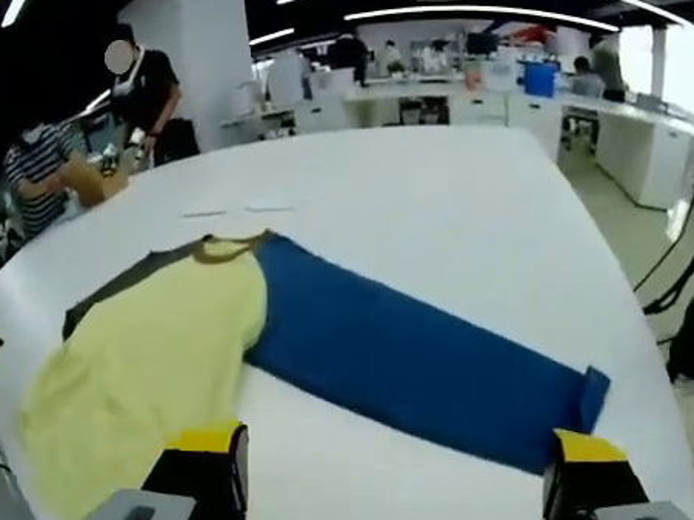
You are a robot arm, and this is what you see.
(1) How much more distant from the viewpoint is the spot at pixel <182, 317> than the blue sleeve at <420, 370>?
Solution: Roughly 3.6 in farther from the camera.
(2) which is nearer, the spot at pixel <323, 374> or the spot at pixel <373, 42>
Solution: The spot at pixel <323, 374> is nearer the lens.
(3) Please identify which of the spot at pixel <340, 423> and the spot at pixel <111, 346> is nearest the camera.
Solution: Going with the spot at pixel <340, 423>.
(4) Please determine whether the spot at pixel <350, 437> is closer to the camera than the spot at pixel <431, 257>.
Solution: yes
